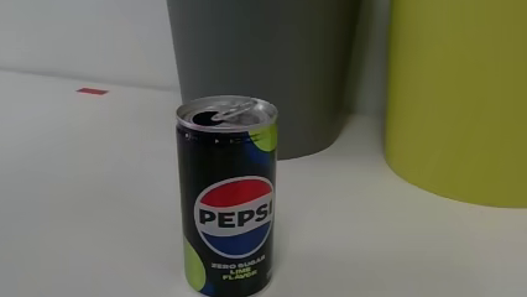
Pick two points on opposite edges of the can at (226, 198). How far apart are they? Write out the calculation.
True size ≈ 4.8 cm
Opposite edges: (181, 198), (274, 198)
Size in the image = 274 − 181 = 93 px
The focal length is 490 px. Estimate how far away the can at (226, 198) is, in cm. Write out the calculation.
Depth = focal length × true size / size in the image = 490 × 4.8 / 93 = 25.3 cm
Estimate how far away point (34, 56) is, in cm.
73.9
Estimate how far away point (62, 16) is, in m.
0.686
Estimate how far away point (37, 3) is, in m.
0.693
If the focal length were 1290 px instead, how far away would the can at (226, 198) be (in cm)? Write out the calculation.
Depth = focal length × true size / size in the image = 1290 × 4.8 / 93 = 66.6 cm
